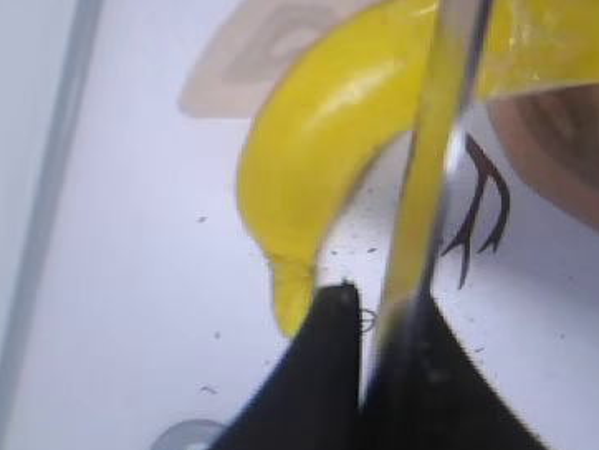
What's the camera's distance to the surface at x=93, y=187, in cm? About 25.8cm.
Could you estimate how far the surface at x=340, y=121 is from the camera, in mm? I'd say 205mm.
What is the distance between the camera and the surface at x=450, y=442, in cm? The camera is 8.0cm from the surface at x=450, y=442.
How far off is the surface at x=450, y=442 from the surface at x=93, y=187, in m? Approximately 0.198m.
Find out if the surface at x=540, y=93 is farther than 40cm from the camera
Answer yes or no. no
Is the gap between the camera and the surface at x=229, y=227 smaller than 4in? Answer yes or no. no
